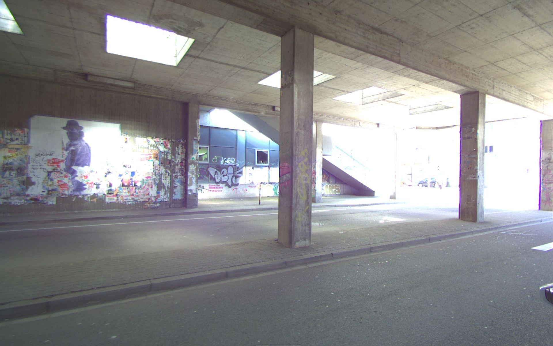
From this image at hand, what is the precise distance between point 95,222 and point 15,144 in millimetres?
4185

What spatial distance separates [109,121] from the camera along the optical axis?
36.1ft

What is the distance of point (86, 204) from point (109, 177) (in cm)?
122

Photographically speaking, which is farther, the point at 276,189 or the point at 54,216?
the point at 54,216

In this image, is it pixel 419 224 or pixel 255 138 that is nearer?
pixel 419 224

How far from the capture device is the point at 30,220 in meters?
8.84

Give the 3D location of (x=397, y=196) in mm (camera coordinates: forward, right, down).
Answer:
(20156, 8487, 1458)

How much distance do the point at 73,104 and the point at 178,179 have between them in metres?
4.57

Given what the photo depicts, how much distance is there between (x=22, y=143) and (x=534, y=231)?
52.8ft

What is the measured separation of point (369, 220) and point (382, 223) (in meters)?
1.45

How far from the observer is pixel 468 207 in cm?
920

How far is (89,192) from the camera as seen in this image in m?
10.7

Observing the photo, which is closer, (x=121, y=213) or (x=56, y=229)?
(x=56, y=229)

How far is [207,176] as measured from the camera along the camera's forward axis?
1650 cm

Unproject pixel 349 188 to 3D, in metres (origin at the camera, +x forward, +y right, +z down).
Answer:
(22.64, 5.69, 1.04)

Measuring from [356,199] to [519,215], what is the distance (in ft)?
26.2

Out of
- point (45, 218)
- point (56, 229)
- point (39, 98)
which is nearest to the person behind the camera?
point (56, 229)

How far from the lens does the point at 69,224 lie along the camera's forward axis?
326 inches

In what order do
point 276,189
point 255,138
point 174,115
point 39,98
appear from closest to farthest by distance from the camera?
point 276,189 → point 39,98 → point 174,115 → point 255,138

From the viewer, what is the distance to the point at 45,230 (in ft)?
23.6

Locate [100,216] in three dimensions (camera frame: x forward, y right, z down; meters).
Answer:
(9.77, -6.14, 1.38)

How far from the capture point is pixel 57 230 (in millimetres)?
7243

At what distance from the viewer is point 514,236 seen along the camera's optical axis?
23.5ft
